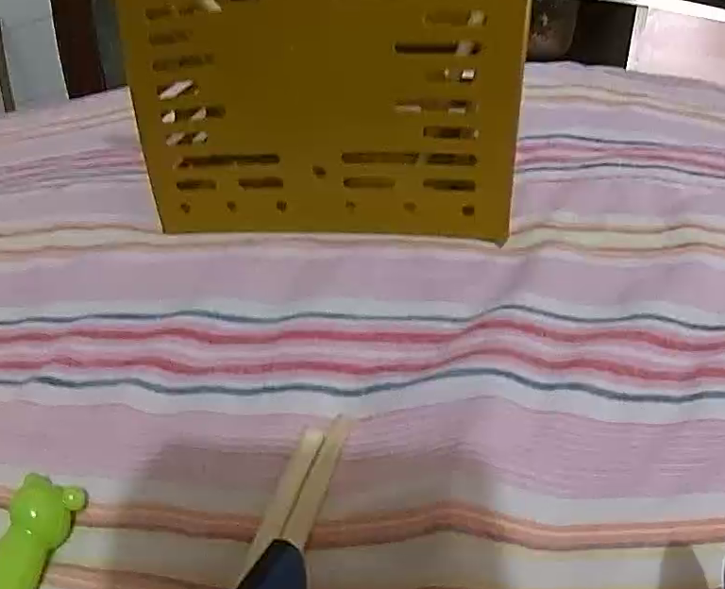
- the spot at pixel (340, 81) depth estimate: 19.6 cm
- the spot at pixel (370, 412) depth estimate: 15.5 cm
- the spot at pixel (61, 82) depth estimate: 155.6 cm
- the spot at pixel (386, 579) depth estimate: 11.8 cm
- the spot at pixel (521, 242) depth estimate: 21.4 cm
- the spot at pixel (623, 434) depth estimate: 13.8 cm
